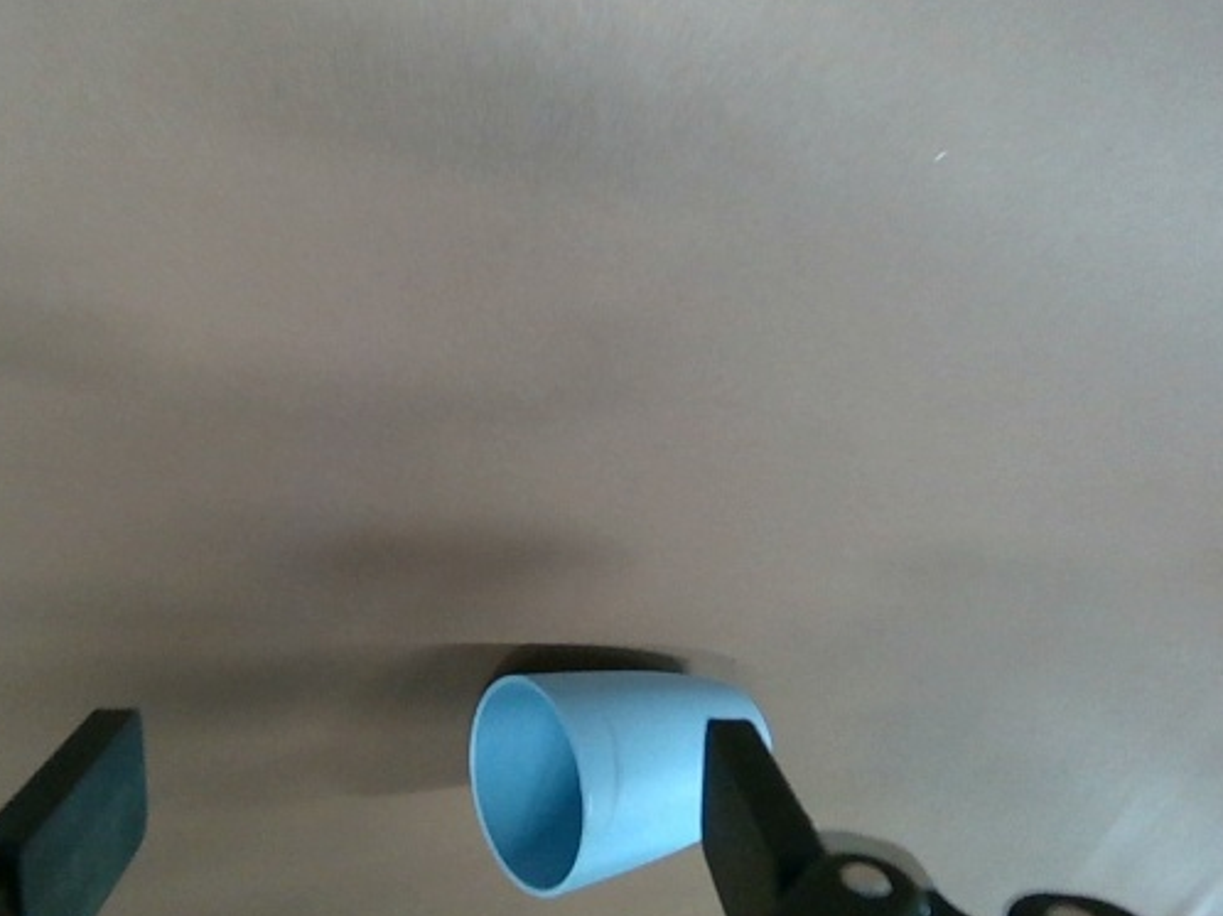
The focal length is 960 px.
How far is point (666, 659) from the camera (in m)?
0.41
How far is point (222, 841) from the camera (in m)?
0.36
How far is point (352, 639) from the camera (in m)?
0.34
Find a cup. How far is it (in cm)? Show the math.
Pixel: (585, 782)
Opposite edges: (616, 671), (628, 869)
Apparent size = sqrt((628 - 616)**2 + (869 - 671)**2) = 198 px
Actual size ~ 6.8 cm
Depth = focal length * actual size / apparent size = 960 * 6.8 / 198 = 33.0 cm
